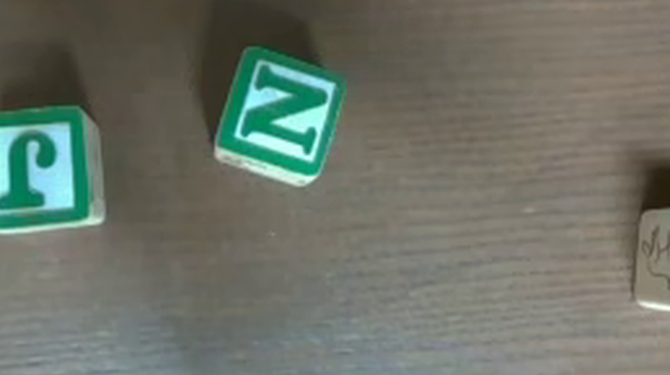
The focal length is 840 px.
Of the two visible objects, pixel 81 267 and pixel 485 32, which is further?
pixel 485 32

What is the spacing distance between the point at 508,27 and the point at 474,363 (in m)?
0.105

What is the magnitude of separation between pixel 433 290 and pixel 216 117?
0.084 meters

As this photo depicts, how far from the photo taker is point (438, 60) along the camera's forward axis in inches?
10.33

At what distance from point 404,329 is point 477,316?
0.023 meters

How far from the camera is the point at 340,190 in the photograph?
25.5cm

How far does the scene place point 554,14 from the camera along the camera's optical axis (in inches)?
10.57

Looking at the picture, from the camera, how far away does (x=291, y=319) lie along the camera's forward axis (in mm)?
251

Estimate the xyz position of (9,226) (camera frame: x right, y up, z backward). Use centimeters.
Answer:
(-8.3, -1.0, -21.3)

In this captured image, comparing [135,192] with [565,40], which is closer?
[135,192]

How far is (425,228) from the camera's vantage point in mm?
258

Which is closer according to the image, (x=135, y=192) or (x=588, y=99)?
(x=135, y=192)

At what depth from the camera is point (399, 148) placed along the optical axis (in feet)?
0.849

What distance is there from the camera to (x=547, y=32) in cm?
26.8

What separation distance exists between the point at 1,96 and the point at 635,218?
197 mm

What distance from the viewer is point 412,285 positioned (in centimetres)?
25.6

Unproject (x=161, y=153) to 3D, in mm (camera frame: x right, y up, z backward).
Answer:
(-51, 10, -249)

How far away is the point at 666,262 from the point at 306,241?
106 millimetres

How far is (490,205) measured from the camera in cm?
26.1

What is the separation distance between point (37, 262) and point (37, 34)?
0.219ft

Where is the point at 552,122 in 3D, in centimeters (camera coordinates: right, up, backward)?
(6.9, 2.1, -26.6)
